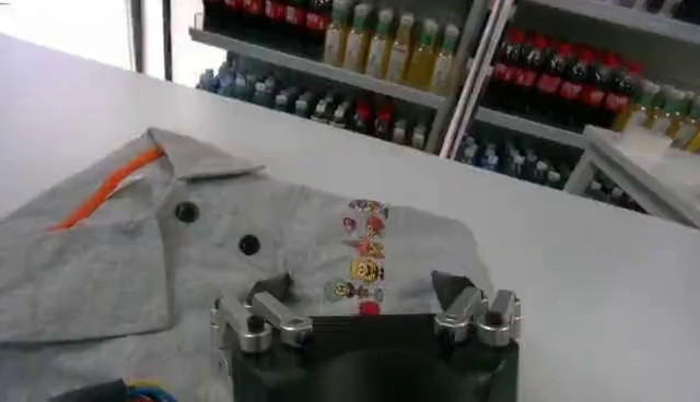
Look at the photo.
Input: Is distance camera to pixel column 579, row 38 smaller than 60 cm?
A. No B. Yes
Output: A
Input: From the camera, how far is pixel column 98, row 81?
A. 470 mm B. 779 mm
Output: A
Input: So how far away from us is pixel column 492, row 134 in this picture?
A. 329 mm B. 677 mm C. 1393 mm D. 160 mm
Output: C
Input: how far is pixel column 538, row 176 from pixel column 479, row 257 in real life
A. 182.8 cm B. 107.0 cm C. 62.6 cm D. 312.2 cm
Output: B
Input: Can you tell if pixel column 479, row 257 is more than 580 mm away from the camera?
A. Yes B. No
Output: B
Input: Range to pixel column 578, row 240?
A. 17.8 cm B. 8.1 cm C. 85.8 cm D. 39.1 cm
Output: D
